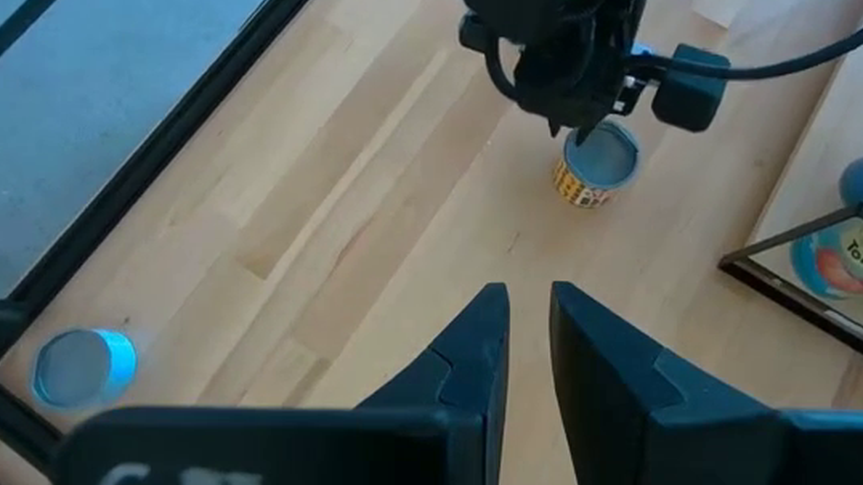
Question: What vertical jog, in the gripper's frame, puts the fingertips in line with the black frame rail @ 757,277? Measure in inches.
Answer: down: 6.0

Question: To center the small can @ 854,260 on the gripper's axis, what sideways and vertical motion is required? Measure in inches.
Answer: right: 9.9; down: 3.8

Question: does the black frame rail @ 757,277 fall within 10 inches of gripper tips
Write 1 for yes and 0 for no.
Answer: 0

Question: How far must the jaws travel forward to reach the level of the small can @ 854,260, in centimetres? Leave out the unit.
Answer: 23.1

